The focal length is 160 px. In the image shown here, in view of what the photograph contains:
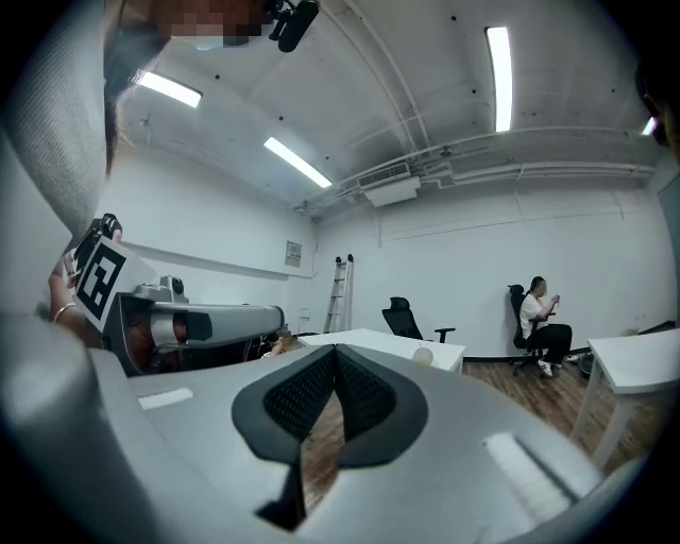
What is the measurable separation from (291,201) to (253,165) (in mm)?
1096

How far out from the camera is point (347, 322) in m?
3.02

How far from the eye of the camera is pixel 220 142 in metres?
1.78

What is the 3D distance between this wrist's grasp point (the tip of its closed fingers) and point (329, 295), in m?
3.11

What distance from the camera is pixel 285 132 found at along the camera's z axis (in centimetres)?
187.0

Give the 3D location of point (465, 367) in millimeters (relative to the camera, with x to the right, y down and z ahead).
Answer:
(1699, 1344, 1600)

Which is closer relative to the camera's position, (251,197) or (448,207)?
(448,207)

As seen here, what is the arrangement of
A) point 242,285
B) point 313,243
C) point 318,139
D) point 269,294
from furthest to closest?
point 313,243 > point 269,294 > point 242,285 > point 318,139

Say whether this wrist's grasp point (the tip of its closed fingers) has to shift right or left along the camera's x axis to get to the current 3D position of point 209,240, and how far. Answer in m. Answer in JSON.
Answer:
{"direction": "left", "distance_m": 2.002}

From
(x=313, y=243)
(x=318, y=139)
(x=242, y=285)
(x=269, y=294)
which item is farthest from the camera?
(x=313, y=243)

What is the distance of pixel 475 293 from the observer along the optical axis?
1.86m

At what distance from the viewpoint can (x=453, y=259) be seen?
214.4cm

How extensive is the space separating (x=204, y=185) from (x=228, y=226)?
82.7 centimetres

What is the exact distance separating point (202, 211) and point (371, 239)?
2.99m

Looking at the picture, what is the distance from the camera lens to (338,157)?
2413 mm

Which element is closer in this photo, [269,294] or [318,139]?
[318,139]

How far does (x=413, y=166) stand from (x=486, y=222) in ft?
4.67

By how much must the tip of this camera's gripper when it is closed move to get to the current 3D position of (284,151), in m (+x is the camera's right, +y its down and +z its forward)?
(-0.680, -1.510, 1.615)

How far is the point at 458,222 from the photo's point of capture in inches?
84.84

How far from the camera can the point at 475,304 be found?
183.7 cm

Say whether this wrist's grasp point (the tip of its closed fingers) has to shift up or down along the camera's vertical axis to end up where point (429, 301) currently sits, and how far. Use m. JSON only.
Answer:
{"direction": "down", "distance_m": 0.484}

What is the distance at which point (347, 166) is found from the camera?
260.0cm

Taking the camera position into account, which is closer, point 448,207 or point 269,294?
point 448,207

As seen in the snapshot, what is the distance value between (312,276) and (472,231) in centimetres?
329.1

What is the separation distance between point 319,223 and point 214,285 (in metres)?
2.76

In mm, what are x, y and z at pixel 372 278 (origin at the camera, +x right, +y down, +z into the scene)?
(623, 228, 2912)

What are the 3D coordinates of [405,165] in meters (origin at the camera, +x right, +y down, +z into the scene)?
(0.950, -1.443, 1.970)
